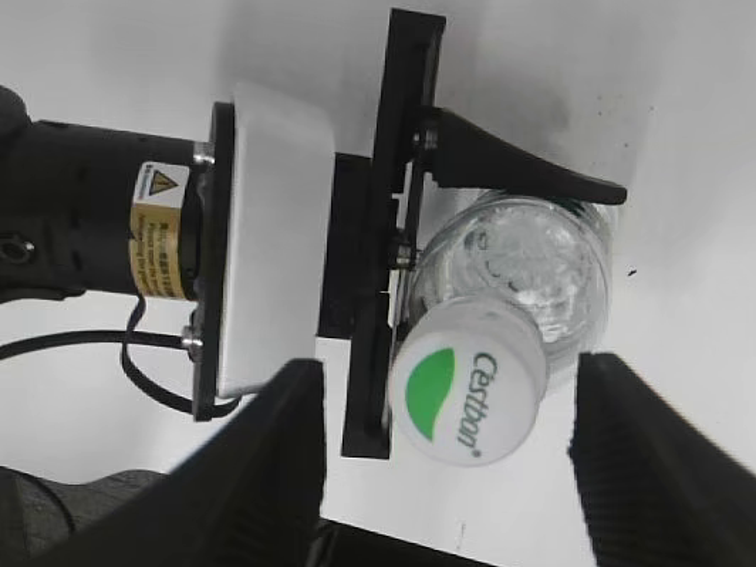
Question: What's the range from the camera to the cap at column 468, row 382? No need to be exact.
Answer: 0.14 metres

